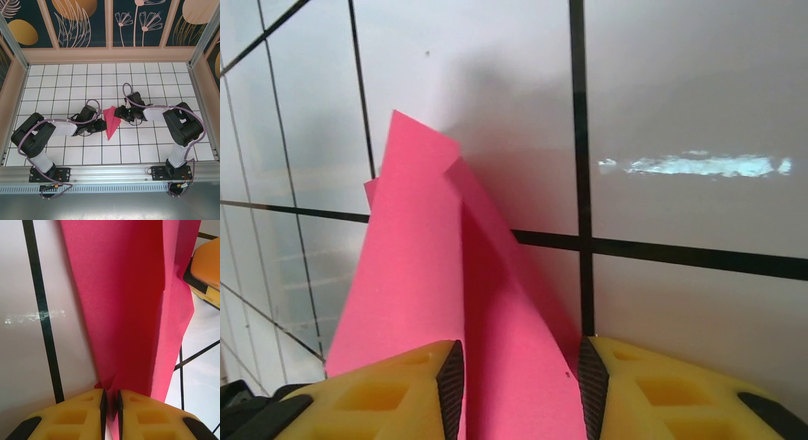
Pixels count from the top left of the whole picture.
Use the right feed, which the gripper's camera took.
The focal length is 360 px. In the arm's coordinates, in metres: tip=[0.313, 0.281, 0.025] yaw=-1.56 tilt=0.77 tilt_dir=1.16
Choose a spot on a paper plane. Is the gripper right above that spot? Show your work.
Paper plane: at (422, 274)
Spot straight below the gripper: (546, 341)
Error right in the picture ≈ -0.058 m
Error up in the picture ≈ 0.009 m
Picture right, in the arm's axes = (cos(yaw), sin(yaw)) = (cos(-1.56), sin(-1.56)) = (0.011, -1.000)
Picture up, in the arm's axes = (-sin(yaw), cos(yaw)) = (1.000, 0.011)
Move = error right * picture right + error up * picture up = -0.058 * (0.011, -1.000) + 0.009 * (1.000, 0.011) = (0.008, 0.058) m
Goal = tip + move = (0.313, 0.281) + (0.008, 0.058) = (0.321, 0.339) m
Distance to move = sqrt(0.008^2 + 0.058^2) = 0.059 m
Lined up (within 0.02 m)? 0.059 >= 0.02, so no
